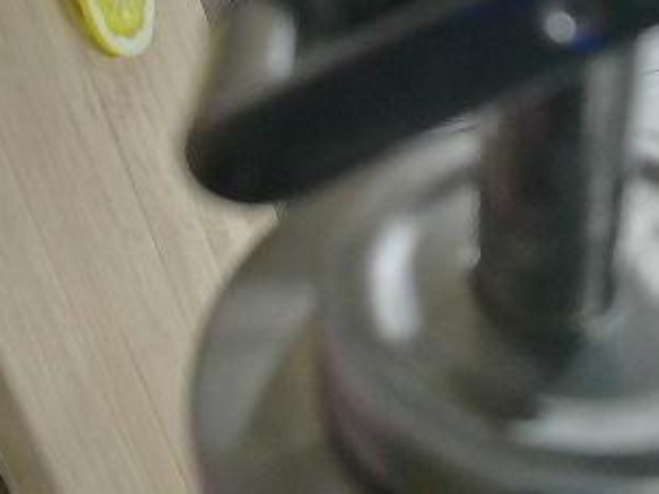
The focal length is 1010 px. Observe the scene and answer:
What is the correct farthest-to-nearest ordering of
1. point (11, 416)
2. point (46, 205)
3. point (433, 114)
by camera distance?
point (46, 205), point (11, 416), point (433, 114)

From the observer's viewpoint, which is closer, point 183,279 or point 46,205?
point 46,205

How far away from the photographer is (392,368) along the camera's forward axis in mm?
102

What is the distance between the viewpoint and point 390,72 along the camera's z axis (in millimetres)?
82

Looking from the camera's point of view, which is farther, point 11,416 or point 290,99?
point 11,416

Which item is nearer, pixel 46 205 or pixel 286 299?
pixel 286 299

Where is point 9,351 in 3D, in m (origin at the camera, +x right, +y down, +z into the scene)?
(-0.091, 0.030, 0.301)

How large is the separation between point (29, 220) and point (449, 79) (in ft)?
0.86

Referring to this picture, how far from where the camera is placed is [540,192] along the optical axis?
94 mm

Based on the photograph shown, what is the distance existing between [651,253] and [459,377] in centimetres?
2.8

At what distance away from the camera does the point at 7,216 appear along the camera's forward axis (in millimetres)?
313

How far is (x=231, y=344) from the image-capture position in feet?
0.38

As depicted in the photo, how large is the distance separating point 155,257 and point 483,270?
0.978ft

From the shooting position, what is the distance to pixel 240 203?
0.285 feet

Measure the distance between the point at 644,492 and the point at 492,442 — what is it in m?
0.01

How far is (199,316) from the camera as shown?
1.360 feet

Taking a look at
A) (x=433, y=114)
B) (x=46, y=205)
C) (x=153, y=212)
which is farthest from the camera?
(x=153, y=212)

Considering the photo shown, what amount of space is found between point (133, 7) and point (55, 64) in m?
0.06

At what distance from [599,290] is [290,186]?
0.04 meters

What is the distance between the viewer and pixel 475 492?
94mm

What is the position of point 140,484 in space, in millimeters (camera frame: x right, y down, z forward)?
(-62, 78, 349)

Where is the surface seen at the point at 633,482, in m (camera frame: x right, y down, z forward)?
(0.027, 0.021, 0.090)

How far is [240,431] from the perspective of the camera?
0.352 ft
